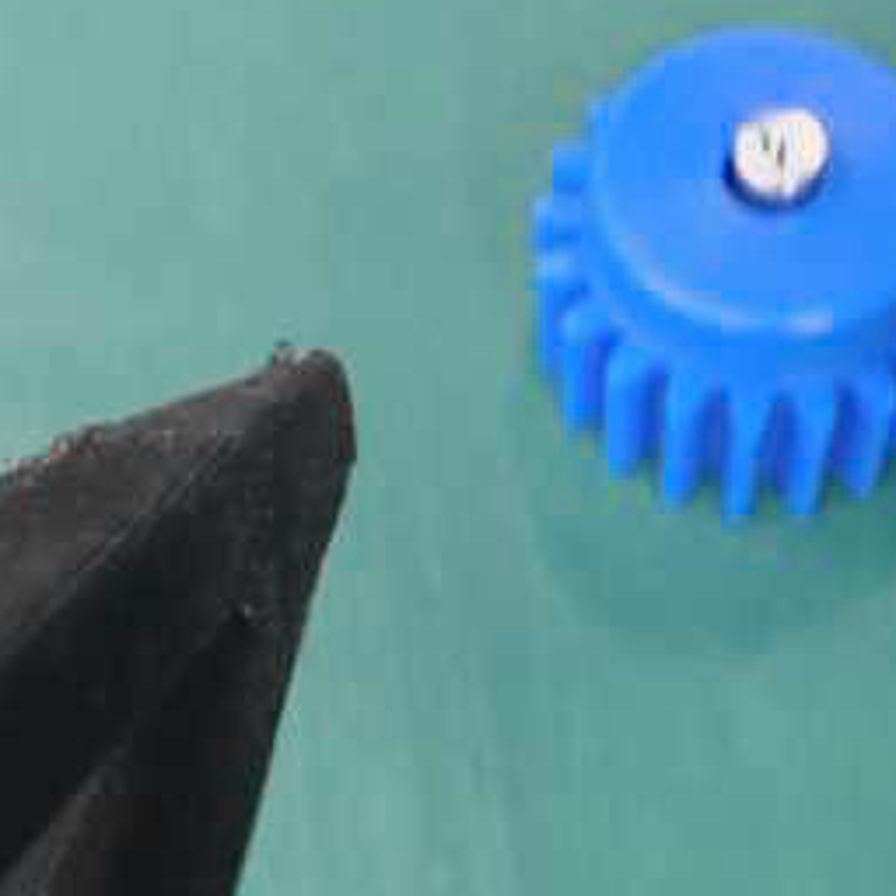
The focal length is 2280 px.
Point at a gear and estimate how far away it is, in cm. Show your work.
Position in the image: (761, 257)
Opposite edges: (751, 28), (775, 486)
Size in pixels = √((775 - 751)² + (486 - 28)²) = 459 px
Physical size ≈ 6.5 cm
Distance from the camera = focal length × physical size / size in pixels = 2280 × 6.5 / 459 = 32.3 cm
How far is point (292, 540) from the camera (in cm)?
14.5
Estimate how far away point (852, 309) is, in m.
0.29
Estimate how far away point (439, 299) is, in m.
0.34
